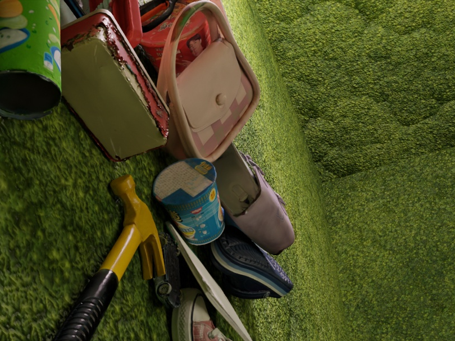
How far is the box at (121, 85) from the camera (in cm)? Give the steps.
Edge pixels: (68, 23), (143, 153)
Physical size across the line of sight ~ 17.6 cm
Size in pixels = sqrt((143 - 68)**2 + (153 - 23)**2) = 150 px
Focal length ~ 520 px
Depth = focal length * physical size / size in pixels = 520 * 17.6 / 150 = 61.0 cm
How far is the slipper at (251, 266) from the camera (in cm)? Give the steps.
Edge pixels: (214, 240), (279, 297)
Physical size across the line of sight ~ 15.9 cm
Size in pixels = sqrt((279 - 214)**2 + (297 - 240)**2) = 86 px
Depth = focal length * physical size / size in pixels = 520 * 15.9 / 86 = 96.1 cm
